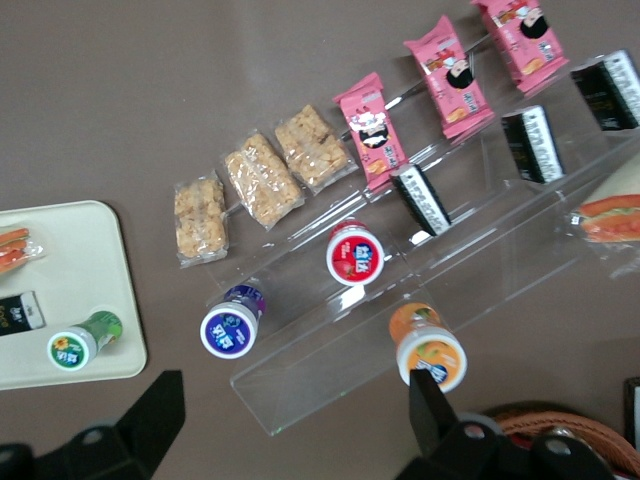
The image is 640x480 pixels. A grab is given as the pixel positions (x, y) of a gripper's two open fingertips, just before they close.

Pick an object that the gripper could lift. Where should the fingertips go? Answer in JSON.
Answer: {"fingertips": [[66, 319], [101, 363]]}

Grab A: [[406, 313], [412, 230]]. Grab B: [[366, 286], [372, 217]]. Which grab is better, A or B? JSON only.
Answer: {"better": "B", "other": "misses"}

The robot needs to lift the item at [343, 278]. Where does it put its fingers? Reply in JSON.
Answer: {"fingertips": [[317, 258], [390, 245]]}

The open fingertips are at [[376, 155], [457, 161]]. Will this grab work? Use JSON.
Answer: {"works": false, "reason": "slips"}

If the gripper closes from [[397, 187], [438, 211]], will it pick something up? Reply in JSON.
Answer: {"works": false, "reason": "too_narrow"}

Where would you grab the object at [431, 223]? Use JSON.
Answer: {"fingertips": [[397, 212], [438, 186]]}

